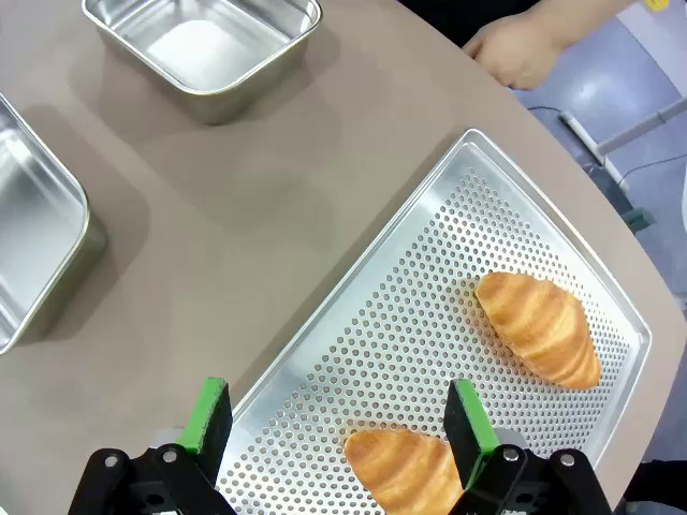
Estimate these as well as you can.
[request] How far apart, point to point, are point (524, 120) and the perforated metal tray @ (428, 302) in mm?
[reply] 208 mm.
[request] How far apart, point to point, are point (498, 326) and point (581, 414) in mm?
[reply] 146 mm.
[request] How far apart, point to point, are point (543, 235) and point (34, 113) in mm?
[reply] 463 mm.
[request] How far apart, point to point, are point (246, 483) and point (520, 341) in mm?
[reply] 220 mm.
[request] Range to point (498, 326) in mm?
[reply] 268 mm.
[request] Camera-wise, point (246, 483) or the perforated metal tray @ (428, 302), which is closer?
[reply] Point (246, 483).
